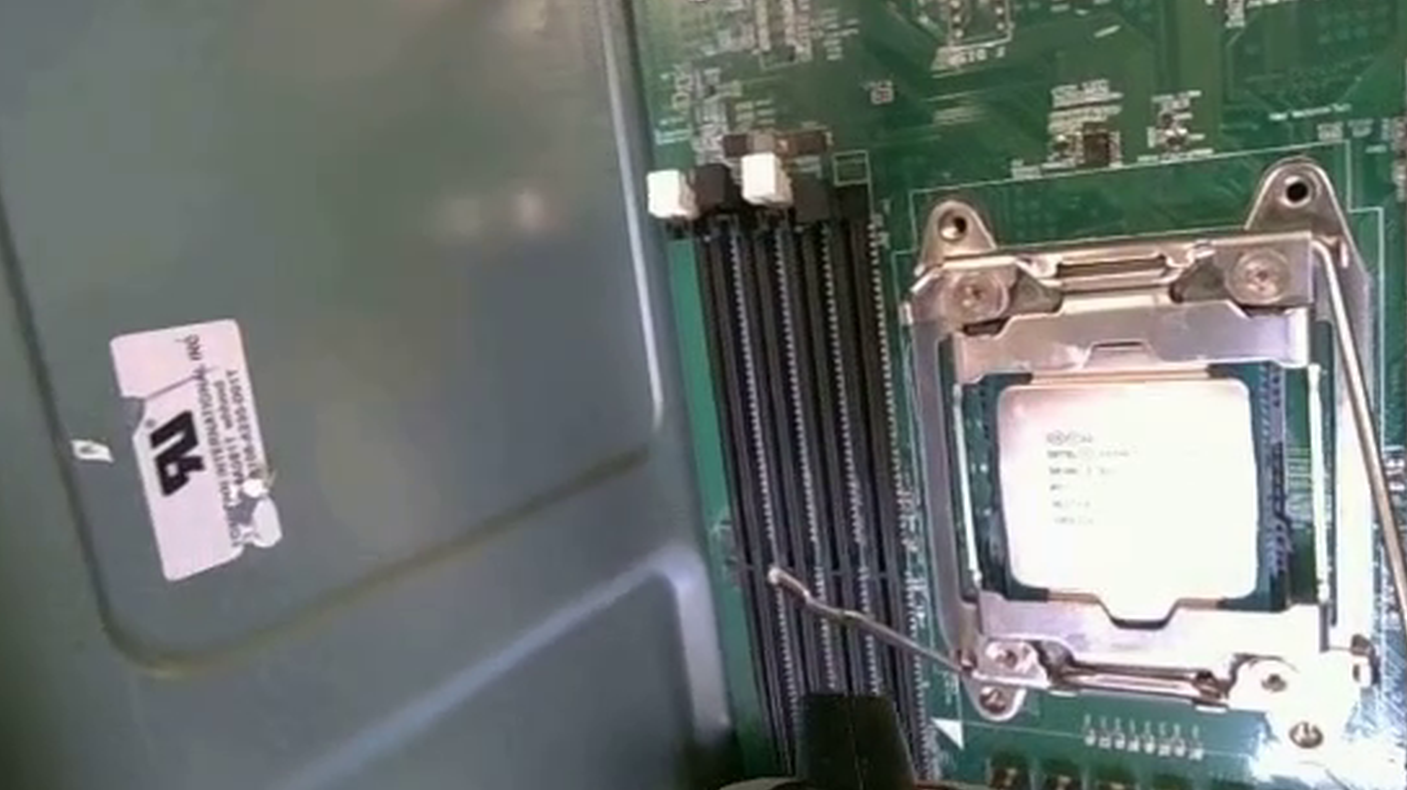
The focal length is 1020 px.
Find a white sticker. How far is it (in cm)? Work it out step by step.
Location: (182, 376)
Endpoints: (173, 330), (222, 563)
Size in the image = sqrt((222 - 173)^2 + (563 - 330)^2) = 238 px
Real size ≈ 3.0 cm
Distance from the camera = focal length * real size / size in the image = 1020 * 3.0 / 238 = 12.9 cm
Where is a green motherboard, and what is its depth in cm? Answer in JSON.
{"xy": [1063, 11], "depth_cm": 17.1}
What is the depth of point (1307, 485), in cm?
16.7
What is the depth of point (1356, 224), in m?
0.158
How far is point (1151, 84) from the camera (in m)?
0.167
